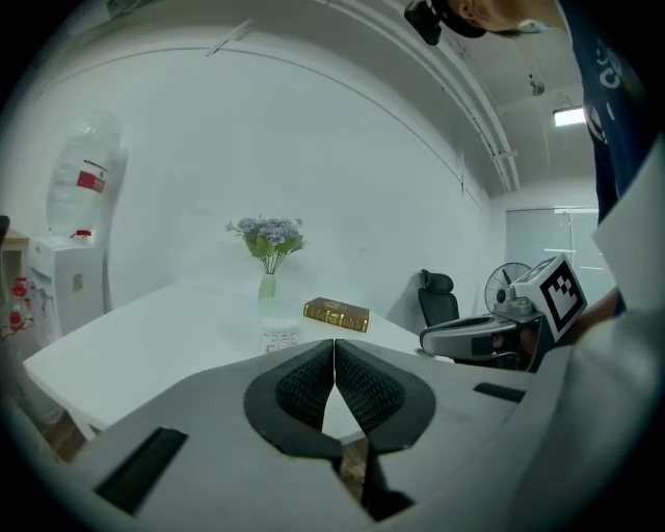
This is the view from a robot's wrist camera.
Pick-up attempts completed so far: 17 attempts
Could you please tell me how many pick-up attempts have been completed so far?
17 attempts
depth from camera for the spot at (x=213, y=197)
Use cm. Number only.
53.9
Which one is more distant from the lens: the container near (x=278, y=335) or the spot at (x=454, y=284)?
spot at (x=454, y=284)
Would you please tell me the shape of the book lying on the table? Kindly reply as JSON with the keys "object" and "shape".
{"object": "book", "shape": "rectangular block"}
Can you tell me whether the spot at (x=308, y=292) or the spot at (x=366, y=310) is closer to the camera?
spot at (x=366, y=310)
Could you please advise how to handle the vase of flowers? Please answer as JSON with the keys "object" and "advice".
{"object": "vase of flowers", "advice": "Grip the vase body gently, keep it upright, and move it slowly so it does not tip and the blooms are not crushed."}
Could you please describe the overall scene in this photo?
The view looks past a gripper's dark, textured fingers toward a white table in a pale-walled room, with a vase of flowers and a thick book on it. A water dispenser with a large bottle stands to the left. On the right, a person is partly visible beside another gripper-like device bearing a black-and-white marker, with an office chair and a fan behind.
